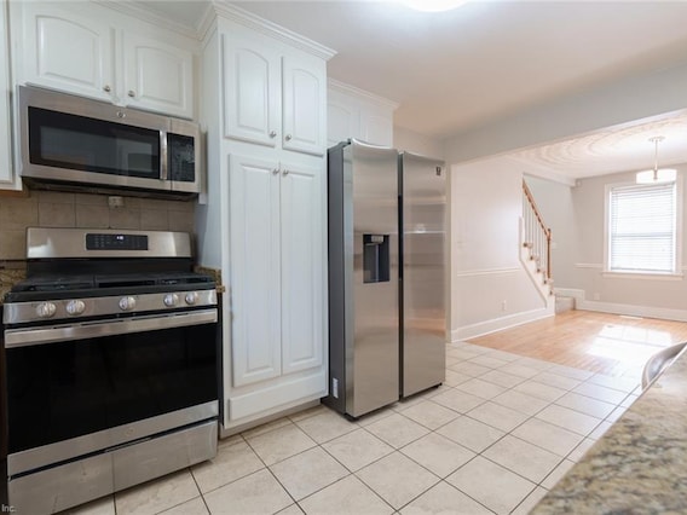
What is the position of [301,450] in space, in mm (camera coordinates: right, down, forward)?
(-235, 1113, 2034)

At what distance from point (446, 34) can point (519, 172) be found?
3549 mm

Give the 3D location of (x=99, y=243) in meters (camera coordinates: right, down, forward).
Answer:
(-1.41, -0.08, 2.11)

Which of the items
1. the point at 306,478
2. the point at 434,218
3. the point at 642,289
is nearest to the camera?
the point at 306,478

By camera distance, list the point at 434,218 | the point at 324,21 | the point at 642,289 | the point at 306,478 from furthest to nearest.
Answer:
the point at 642,289 > the point at 434,218 > the point at 324,21 > the point at 306,478

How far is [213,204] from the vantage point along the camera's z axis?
2136 mm

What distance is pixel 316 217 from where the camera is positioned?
95.4 inches

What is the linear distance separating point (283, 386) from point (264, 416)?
216 millimetres

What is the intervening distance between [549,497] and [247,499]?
173 cm

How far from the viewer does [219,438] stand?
218 cm

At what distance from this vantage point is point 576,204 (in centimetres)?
650

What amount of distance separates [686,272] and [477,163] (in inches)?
156

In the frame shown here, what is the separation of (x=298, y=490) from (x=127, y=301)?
3.98ft

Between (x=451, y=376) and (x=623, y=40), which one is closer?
(x=623, y=40)

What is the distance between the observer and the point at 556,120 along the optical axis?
321 cm

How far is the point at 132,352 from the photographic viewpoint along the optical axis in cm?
173

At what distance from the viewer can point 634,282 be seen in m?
5.76

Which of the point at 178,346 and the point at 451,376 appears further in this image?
the point at 451,376

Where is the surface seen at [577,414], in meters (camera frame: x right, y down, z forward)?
(1.64, 1.09, 2.36)

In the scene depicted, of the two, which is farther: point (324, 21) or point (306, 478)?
point (324, 21)

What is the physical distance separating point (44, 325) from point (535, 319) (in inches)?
228

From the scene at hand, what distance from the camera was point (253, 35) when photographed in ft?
7.05

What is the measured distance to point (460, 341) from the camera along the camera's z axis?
423 centimetres
